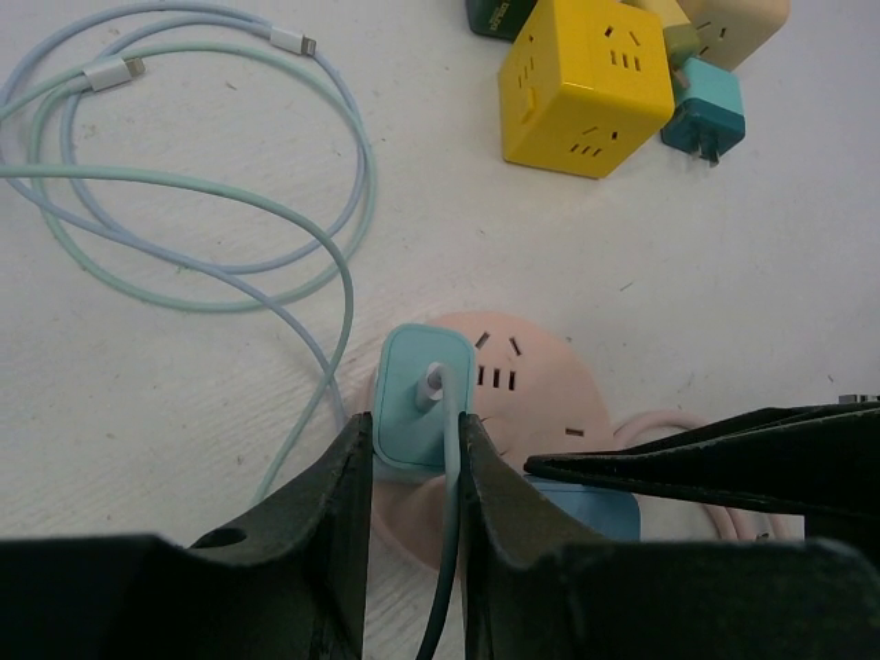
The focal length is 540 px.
**Question:** Work out how far the gripper fingertips are from the mint plug at 420,407. Measure in centimetres. Leave out the unit.
**Answer:** 0.5

**Question:** Are the gripper and the pink socket aligned to within 3 cm?
**Answer:** No.

**Question:** fingertips to the pink socket, forward component along the tool axis only in centimetres? Leave out the unit.
**Answer:** 4.2

**Question:** How far does the TCP still need to travel forward to reach the level of the small teal plug at 701,117 in centimetres? Leave out the unit.
**Answer:** 20.3

**Question:** What lateral offset separates the small teal plug at 701,117 from the gripper's fingertips in centimetres?
**Answer:** 14.9 right

